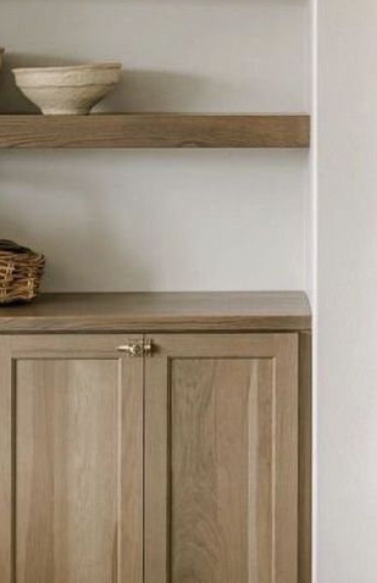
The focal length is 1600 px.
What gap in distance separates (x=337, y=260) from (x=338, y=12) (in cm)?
54

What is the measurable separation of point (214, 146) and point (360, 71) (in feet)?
1.27

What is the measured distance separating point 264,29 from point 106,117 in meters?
0.55

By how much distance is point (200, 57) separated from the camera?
3977 millimetres

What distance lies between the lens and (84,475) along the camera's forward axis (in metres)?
3.59

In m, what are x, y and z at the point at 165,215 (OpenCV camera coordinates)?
(-0.06, -0.19, 4.01)

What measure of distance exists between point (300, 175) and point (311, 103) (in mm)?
346

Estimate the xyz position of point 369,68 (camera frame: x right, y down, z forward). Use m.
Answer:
(0.40, -0.49, 3.52)

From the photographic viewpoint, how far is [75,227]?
157 inches

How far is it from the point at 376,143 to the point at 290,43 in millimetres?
552

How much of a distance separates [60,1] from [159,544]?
135 cm

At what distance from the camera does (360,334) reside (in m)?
3.56

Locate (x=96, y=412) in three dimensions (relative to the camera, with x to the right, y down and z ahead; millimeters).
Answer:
(-204, 270, 3570)

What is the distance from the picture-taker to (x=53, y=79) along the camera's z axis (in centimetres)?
366

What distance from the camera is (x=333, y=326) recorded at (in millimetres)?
3555

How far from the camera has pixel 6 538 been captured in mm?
3584

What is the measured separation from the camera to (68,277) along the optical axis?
401cm

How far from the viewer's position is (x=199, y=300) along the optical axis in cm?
385
